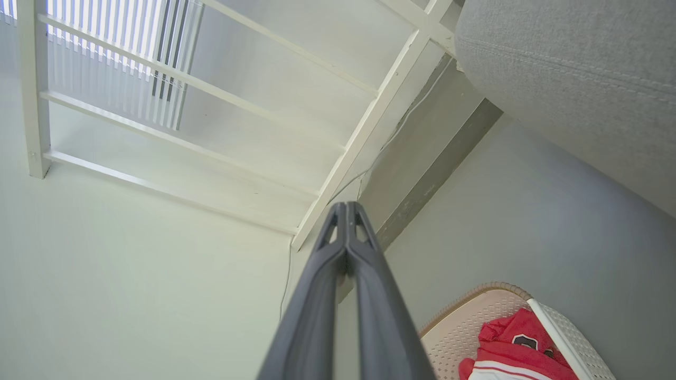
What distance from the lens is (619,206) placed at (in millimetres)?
363

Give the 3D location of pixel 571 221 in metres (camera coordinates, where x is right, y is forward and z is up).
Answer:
(0.383, 0.416, -0.052)

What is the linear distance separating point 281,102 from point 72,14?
579 mm

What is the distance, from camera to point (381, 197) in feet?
2.837

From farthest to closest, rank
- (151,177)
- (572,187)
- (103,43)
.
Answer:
(151,177), (103,43), (572,187)

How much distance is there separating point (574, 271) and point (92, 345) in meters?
1.184

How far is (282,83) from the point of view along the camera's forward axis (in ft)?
2.907

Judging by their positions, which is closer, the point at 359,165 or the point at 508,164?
the point at 508,164

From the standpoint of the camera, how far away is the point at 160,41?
0.669 m

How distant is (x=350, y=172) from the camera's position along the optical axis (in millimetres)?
1053

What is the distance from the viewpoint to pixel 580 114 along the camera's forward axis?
0.645ft

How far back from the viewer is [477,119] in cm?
62.1

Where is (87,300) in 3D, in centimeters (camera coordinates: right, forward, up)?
(-74.4, 73.5, -32.7)

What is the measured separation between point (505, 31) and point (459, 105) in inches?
17.48

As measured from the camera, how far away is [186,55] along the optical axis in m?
0.705

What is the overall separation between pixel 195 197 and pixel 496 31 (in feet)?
3.011

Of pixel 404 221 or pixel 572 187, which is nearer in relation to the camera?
pixel 572 187

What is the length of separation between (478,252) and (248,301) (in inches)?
30.34

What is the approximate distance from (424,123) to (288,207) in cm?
58.3

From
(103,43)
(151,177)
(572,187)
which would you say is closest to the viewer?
(572,187)

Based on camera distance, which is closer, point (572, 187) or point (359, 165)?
point (572, 187)

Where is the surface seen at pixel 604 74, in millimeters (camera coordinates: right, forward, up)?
(176, 163, 77)

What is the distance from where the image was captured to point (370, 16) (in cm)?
79.7
